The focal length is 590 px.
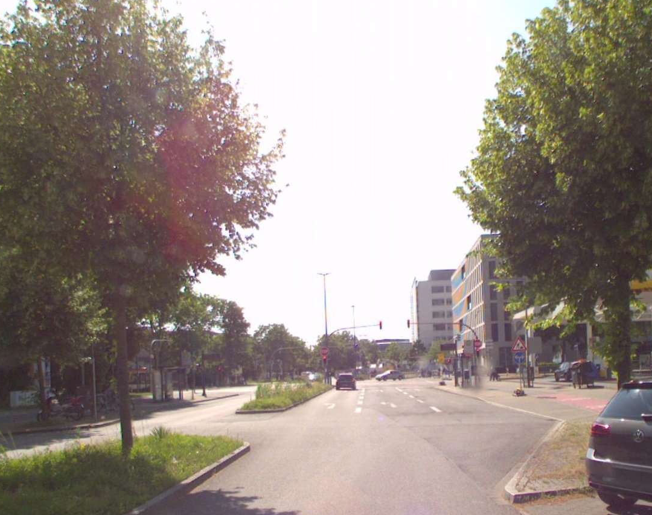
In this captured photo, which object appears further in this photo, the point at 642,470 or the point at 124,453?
the point at 124,453

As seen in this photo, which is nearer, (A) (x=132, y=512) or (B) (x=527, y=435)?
(A) (x=132, y=512)

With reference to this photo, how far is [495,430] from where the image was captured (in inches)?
556

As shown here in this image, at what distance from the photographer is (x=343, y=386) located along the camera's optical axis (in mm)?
49763

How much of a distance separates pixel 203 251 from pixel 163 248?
0.56 m

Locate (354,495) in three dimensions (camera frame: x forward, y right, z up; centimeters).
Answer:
(671, 36, -284)

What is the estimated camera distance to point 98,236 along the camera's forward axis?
9.10 metres

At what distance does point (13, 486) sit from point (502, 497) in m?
5.89

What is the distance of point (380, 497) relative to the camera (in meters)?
6.54

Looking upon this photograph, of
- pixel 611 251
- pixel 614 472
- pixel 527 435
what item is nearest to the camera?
pixel 614 472

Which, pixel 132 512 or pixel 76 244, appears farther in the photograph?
pixel 76 244

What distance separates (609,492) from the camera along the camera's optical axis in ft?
18.7

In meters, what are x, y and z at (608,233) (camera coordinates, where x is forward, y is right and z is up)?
(8.20, 3.98, 0.32)

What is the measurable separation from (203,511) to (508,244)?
6.37m

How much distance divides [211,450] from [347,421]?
851 cm

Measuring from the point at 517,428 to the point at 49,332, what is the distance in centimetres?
1585

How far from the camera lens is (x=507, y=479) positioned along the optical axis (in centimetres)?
705

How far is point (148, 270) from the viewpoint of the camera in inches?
343

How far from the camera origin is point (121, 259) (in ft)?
26.9

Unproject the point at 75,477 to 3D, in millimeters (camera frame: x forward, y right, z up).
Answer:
(6770, -2954, -2569)

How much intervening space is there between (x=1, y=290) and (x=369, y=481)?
16117 millimetres

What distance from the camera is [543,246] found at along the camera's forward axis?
9.63m

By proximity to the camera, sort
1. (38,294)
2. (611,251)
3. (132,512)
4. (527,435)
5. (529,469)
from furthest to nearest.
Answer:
(38,294) → (527,435) → (611,251) → (529,469) → (132,512)
